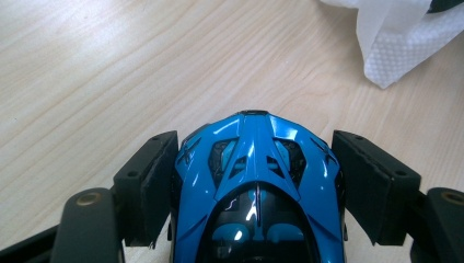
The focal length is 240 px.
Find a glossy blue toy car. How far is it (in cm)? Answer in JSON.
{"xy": [258, 196], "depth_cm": 7.4}
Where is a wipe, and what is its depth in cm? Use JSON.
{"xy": [402, 33], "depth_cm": 14.8}
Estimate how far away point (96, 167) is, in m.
0.134
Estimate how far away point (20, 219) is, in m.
0.120
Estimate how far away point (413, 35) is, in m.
0.149
